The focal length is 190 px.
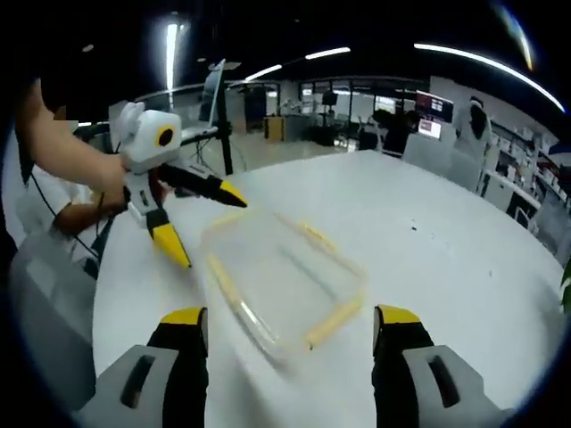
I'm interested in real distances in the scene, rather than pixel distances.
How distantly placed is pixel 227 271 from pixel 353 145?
4.768 meters

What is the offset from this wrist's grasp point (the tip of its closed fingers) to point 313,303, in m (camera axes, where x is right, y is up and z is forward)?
(0.018, -0.045, 0.081)

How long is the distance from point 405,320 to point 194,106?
5952 mm

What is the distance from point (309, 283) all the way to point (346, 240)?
112 millimetres

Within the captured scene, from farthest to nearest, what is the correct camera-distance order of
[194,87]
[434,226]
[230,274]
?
[194,87], [434,226], [230,274]

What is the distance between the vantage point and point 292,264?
0.265 meters

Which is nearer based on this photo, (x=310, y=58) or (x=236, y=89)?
(x=310, y=58)

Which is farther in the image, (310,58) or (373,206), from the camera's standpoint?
(310,58)

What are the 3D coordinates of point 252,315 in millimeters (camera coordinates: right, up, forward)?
(-42, -110, 195)

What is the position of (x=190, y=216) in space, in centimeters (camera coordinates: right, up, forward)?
(-21.4, 0.8, 37.2)

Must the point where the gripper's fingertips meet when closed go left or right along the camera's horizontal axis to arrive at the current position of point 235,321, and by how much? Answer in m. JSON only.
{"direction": "left", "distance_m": 0.071}

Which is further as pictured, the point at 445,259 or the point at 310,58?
the point at 310,58

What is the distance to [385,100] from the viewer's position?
3753mm

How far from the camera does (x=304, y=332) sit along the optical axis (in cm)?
17.7

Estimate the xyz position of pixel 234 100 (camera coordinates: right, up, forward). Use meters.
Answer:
(-1.599, 3.507, 4.569)

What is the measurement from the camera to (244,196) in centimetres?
44.7

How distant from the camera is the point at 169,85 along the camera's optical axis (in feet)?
11.291

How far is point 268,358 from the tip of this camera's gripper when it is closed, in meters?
0.092

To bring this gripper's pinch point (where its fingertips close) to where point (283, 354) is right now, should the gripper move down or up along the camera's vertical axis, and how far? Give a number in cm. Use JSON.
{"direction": "down", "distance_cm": 8.1}

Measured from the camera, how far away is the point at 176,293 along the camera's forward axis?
0.209 metres

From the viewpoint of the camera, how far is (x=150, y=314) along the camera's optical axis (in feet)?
0.572

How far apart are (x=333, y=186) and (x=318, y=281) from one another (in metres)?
0.320

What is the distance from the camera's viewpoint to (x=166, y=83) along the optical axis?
3358 mm

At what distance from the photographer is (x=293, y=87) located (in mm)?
4705

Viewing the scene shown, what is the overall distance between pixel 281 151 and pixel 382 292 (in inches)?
160.04

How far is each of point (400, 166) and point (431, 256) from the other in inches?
24.01

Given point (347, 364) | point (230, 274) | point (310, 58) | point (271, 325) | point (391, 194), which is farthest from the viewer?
point (310, 58)
